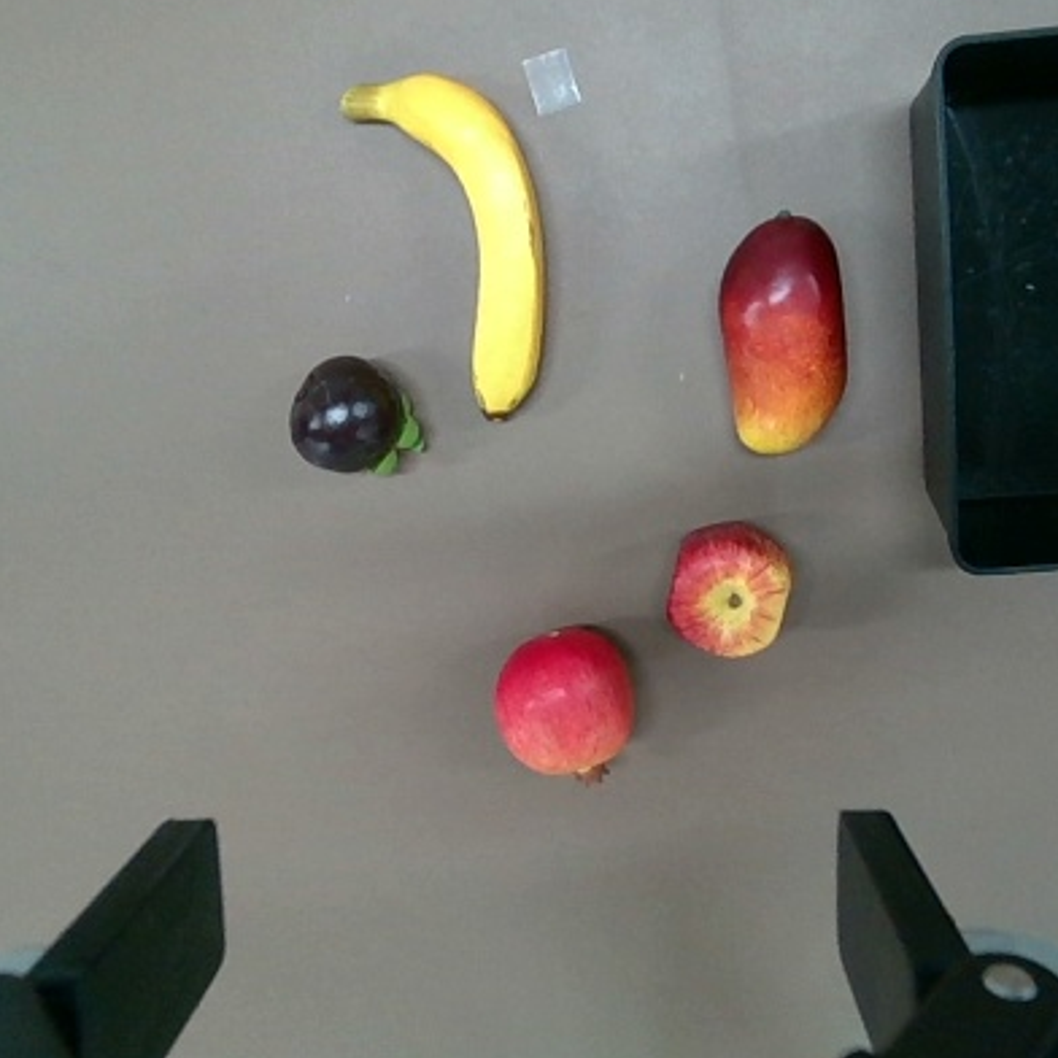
Edge to edge, the apple seen at x=730, y=595 spans 2.3 inches.
Measured point to point, the red fruit seen at x=568, y=700 and the small white scrap seen at x=549, y=74 are 13.0 inches apart.
Straight-line distance, the banana seen at x=435, y=109 to the apple seen at x=730, y=595: 11.4 inches.
The camera is separated from the apple seen at x=730, y=595 by 21.2 inches.
